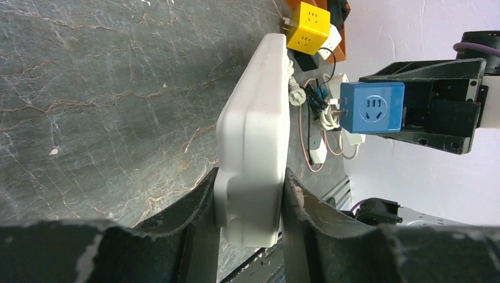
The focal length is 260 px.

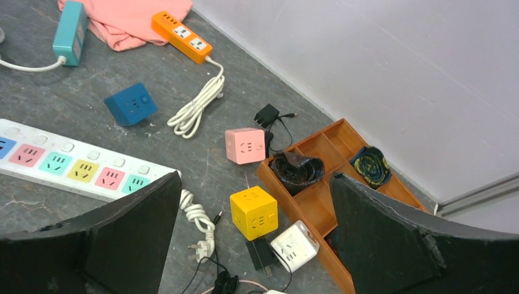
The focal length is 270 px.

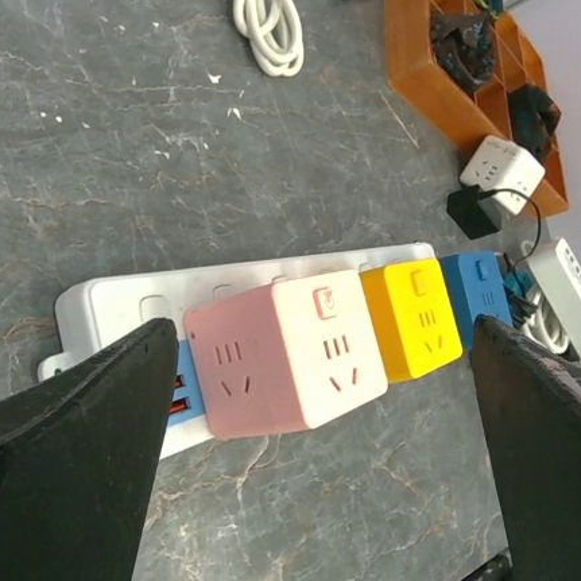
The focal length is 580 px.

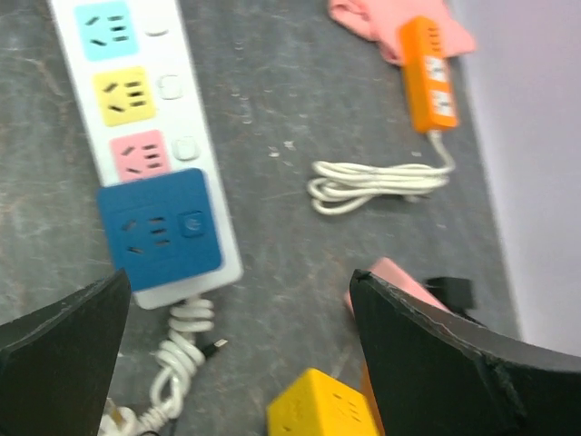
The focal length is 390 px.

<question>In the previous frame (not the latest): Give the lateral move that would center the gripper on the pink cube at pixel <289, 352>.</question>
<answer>14 mm to the left or so.</answer>
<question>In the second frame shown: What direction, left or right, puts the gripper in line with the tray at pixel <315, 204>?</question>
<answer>I'd say right.</answer>
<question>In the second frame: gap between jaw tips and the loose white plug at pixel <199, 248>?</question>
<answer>roughly 313 mm</answer>
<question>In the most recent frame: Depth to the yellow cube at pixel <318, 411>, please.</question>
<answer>256 mm from the camera.</answer>
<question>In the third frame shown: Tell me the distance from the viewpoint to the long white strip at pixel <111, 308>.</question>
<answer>237 mm, roughly.</answer>
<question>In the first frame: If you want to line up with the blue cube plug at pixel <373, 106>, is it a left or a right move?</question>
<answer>Right, no doubt.</answer>
